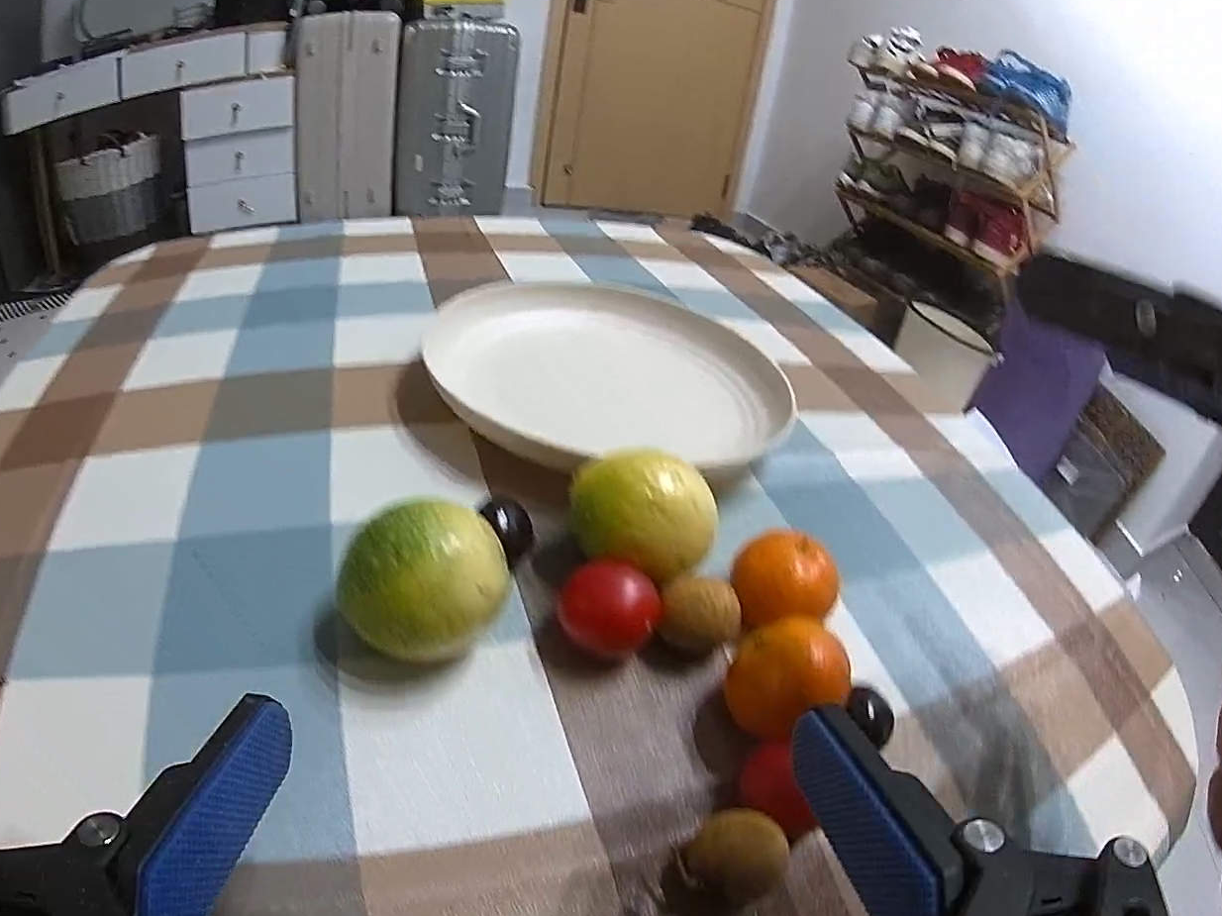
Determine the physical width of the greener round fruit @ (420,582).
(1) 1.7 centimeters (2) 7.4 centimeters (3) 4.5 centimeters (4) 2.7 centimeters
3
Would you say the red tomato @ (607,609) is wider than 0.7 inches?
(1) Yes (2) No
1
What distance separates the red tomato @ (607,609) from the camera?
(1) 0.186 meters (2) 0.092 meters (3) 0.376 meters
1
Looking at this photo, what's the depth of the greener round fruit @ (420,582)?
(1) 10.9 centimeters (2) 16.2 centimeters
2
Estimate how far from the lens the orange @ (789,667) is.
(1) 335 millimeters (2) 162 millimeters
2
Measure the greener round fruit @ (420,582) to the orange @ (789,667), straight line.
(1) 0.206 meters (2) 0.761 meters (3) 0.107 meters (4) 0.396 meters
3
